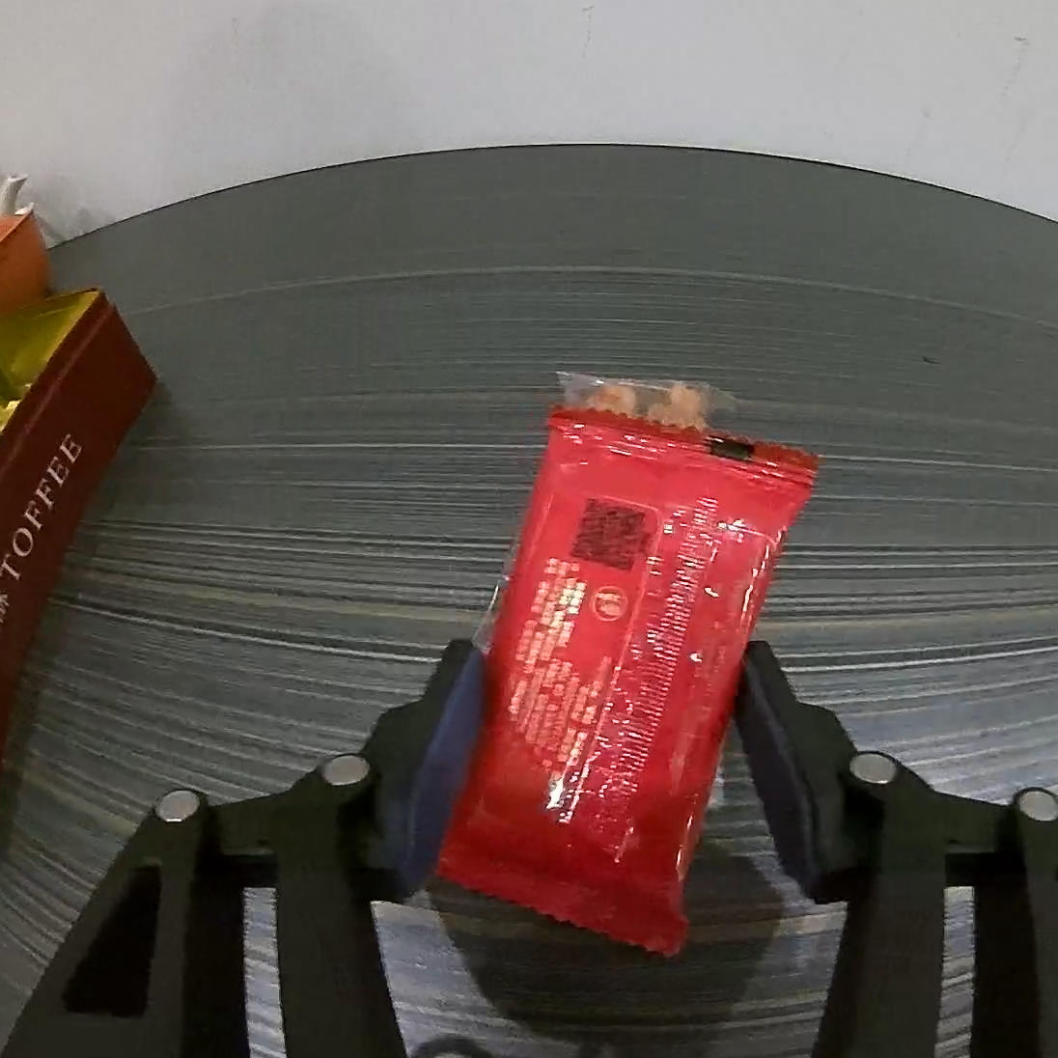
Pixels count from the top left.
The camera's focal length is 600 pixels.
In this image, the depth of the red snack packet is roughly 0.109 m.
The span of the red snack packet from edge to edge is 0.049 m.
